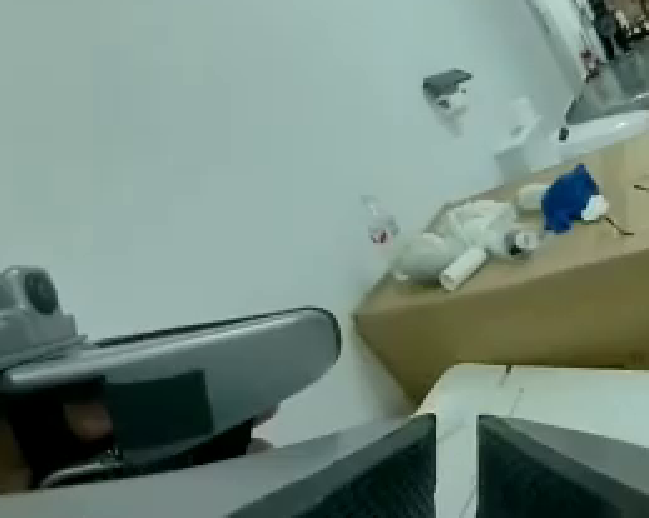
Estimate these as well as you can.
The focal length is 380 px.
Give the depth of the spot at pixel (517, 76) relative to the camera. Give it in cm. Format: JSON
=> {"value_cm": 203.1}
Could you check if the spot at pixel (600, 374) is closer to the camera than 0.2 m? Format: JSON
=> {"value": false}
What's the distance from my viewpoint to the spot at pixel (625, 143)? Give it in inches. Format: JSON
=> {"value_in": 27.7}
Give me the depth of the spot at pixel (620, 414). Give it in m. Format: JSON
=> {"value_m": 0.392}
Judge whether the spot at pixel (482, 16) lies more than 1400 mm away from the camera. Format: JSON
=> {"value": true}
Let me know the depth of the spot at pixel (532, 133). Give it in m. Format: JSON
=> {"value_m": 1.178}
